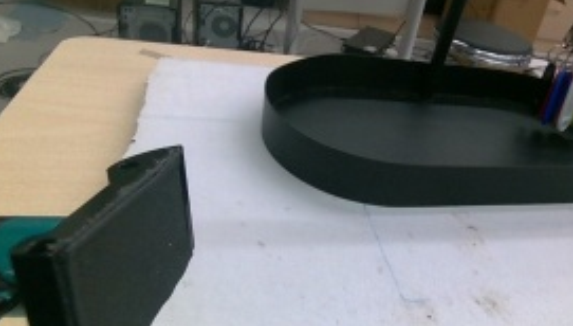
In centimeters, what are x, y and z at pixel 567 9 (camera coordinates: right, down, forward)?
(174.1, -95.1, 258.9)

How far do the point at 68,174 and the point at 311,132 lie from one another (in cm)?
15.3

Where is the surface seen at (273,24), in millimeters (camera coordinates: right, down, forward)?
(-62, -765, 2539)

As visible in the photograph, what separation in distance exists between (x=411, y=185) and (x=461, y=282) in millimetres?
62

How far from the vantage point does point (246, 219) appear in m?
0.248

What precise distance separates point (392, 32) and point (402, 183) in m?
2.610

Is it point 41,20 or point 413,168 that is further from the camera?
point 41,20

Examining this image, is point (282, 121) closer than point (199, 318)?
No

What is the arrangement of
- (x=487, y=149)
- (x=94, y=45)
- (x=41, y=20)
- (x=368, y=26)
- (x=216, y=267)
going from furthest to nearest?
(x=368, y=26) > (x=41, y=20) > (x=94, y=45) > (x=487, y=149) > (x=216, y=267)

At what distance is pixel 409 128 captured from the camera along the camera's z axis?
0.350 metres

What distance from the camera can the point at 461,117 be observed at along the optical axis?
0.375 meters

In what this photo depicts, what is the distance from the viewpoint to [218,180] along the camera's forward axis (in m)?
0.274

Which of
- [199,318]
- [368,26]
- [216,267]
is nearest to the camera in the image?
[199,318]

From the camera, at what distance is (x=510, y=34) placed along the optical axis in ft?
4.643

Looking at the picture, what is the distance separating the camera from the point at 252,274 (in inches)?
8.57

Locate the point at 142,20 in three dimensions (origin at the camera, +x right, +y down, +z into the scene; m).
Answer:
(-0.430, -0.436, 1.450)

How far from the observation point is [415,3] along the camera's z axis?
199.4cm

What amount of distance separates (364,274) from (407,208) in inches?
2.51

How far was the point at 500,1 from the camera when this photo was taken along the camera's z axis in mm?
2064

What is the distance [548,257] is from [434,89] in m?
0.187

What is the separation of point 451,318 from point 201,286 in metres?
0.113

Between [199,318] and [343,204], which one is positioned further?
[343,204]

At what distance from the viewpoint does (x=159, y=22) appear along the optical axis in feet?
4.776
